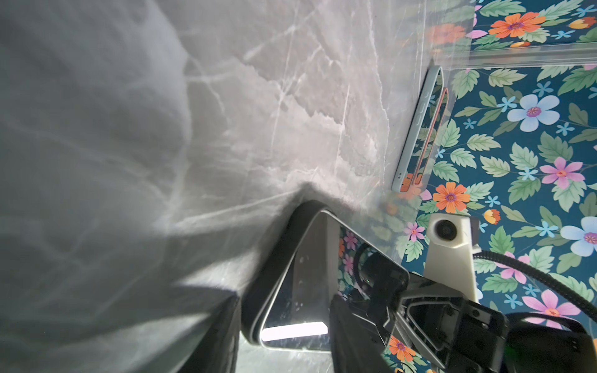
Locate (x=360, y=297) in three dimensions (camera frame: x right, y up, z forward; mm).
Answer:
(55, -76, 154)

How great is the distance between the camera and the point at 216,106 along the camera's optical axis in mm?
64

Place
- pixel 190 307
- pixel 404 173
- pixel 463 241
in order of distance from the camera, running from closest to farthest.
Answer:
pixel 190 307 → pixel 463 241 → pixel 404 173

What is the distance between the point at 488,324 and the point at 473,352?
0.086 ft

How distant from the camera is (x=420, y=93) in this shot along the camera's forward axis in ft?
0.85

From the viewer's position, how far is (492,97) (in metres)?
0.58

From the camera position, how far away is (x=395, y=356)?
0.73 m

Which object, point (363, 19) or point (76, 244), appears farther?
point (363, 19)

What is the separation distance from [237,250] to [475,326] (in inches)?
8.98

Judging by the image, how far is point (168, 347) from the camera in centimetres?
7.4

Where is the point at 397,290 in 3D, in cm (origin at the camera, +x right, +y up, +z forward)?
(9.3, -8.0, 17.5)

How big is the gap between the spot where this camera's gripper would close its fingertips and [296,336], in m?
0.02

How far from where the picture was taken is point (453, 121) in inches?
24.96

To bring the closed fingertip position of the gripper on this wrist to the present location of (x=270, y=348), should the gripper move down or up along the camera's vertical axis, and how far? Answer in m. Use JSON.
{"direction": "down", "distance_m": 0.019}

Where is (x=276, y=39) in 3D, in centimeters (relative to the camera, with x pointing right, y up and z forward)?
(-0.4, 5.0, 7.4)

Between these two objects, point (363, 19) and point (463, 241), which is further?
point (463, 241)

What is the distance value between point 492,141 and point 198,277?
2.649 feet

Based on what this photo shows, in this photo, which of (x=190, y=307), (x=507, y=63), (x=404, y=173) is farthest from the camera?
(x=507, y=63)

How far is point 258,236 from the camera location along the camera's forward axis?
0.314 ft

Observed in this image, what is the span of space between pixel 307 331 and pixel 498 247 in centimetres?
74.7

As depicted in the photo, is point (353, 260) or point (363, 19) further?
point (353, 260)

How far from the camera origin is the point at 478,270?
1.980 ft

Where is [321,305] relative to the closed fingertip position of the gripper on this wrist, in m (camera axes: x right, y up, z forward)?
(0.020, -0.009, 0.021)

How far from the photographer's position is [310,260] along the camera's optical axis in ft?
0.36

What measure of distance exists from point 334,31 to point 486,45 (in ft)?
2.43

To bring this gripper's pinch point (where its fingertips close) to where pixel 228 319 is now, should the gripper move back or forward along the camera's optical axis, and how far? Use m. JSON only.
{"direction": "back", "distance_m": 0.019}

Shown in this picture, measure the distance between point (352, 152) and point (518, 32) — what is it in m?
0.68
